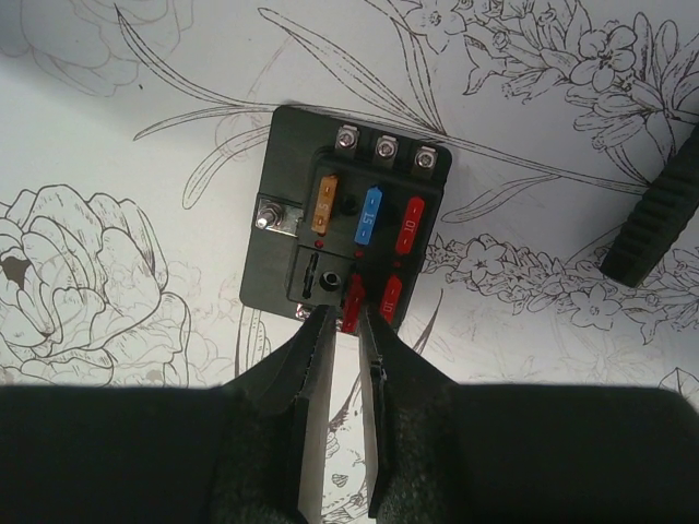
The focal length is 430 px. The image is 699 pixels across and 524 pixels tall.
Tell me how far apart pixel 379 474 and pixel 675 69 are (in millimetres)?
168

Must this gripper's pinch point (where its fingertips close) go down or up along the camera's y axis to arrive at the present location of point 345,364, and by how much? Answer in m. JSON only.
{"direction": "down", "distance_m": 0.028}

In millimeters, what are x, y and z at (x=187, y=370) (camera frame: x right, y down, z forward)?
(-80, 51, 206)

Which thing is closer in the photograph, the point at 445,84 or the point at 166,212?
the point at 445,84

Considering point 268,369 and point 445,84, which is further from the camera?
point 445,84

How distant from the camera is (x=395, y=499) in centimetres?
7.0

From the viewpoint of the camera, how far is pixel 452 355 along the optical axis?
0.19 m

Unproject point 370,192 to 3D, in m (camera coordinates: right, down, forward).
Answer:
(0.006, -0.024, 0.144)

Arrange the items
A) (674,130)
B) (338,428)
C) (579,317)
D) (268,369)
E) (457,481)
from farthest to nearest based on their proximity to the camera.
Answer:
(338,428) → (579,317) → (674,130) → (268,369) → (457,481)

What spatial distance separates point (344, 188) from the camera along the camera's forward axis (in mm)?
153

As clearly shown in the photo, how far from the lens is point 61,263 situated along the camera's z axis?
19.6cm

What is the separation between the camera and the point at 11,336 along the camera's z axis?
0.21 m

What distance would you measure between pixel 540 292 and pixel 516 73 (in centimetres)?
8.6

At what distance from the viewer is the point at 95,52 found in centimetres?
16.7

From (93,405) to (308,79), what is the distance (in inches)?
6.05

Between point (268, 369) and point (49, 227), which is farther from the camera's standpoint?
point (49, 227)

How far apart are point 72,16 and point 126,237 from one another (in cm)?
8.8

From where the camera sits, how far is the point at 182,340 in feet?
0.66

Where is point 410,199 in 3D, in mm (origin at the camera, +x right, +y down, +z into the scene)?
(20, -23, 152)

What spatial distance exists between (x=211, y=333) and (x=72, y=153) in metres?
0.10

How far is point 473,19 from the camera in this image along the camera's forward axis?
0.15 meters

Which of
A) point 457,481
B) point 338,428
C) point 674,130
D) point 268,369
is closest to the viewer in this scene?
point 457,481

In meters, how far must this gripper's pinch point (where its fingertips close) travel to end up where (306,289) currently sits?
0.02

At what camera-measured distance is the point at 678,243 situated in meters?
0.17

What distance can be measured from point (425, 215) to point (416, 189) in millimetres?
10

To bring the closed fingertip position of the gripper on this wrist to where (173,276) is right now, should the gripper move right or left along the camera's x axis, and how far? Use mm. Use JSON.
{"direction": "left", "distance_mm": 75}

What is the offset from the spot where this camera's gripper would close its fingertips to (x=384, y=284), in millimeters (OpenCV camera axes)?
(18, -10, 12)
